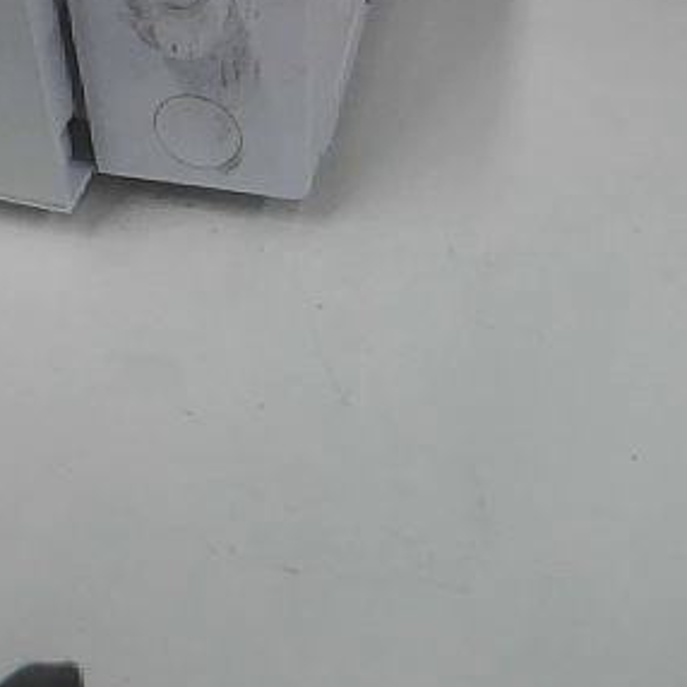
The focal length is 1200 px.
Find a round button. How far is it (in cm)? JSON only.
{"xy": [200, 133], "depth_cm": 49.6}
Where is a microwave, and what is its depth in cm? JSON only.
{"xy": [1, 51], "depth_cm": 47.7}
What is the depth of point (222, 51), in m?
0.464
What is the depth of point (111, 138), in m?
0.503
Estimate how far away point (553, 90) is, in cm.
61.2
